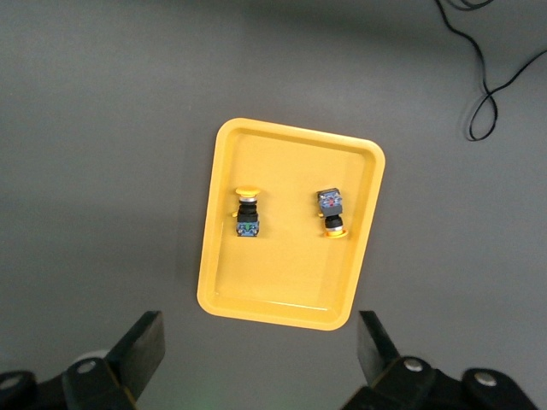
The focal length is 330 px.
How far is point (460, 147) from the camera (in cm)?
53.9
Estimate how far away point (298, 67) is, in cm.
51.1
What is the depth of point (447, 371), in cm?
63.0
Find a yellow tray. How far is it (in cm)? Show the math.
Position in the image: (293, 277)
Edges: (272, 322), (304, 129)
Apparent span = sqrt((304 - 272)^2 + (322 - 129)^2) = 196 px
Actual span ≈ 33.1 cm
Depth = focal length * actual span / apparent span = 330 * 33.1 / 196 = 55.7 cm
